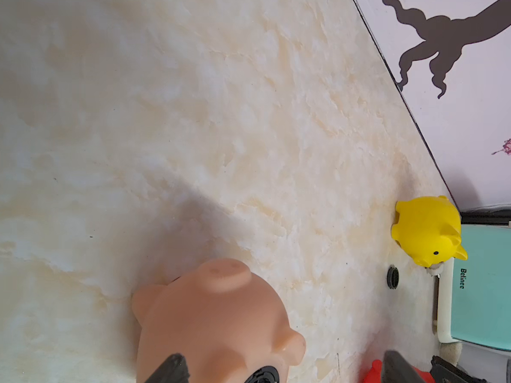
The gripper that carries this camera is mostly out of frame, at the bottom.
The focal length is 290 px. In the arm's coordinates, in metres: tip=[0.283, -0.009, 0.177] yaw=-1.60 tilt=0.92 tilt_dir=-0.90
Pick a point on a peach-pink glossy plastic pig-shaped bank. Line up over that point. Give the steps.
Peach-pink glossy plastic pig-shaped bank: at (216, 318)
Where the gripper would land: (122, 293)
Error right in the picture ≈ 0.024 m
Error up in the picture ≈ -0.005 m
Picture right, in the arm's axes = (cos(yaw), sin(yaw)) = (cos(-1.60), sin(-1.60)) = (-0.029, -1.000)
Picture up, in the arm's axes = (-sin(yaw), cos(yaw)) = (1.000, -0.029)
Move = error right × picture right + error up × picture up = 0.024 × (-0.029, -1.000) + (-0.005) × (1.000, -0.029) = (-0.006, -0.024) m
Goal = tip + move = (0.283, -0.009) + (-0.006, -0.024) = (0.277, -0.033) m
Length of the move = √((-0.006)² + (-0.024)²) = 0.025 m
Lined up to begin with (within 0.02 m)? 0.025 ≥ 0.02, so no
